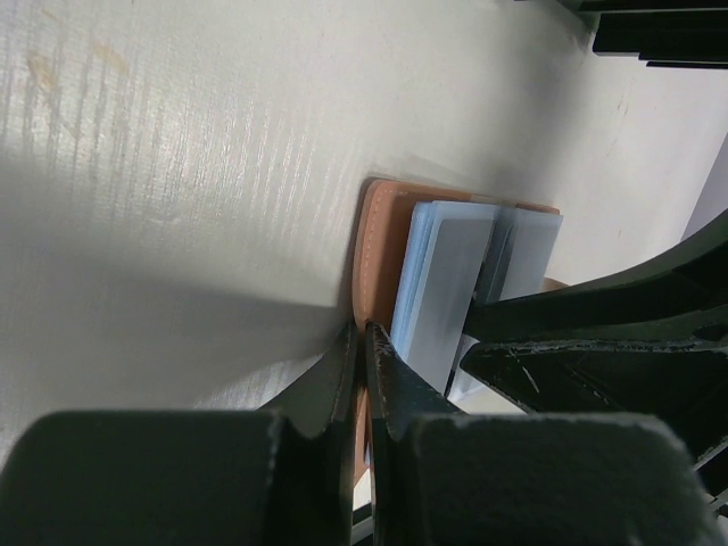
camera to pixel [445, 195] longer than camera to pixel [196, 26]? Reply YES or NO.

YES

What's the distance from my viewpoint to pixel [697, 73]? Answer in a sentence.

The camera is 0.359 meters from pixel [697, 73].

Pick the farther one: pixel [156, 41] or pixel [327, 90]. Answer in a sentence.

It's pixel [327, 90].

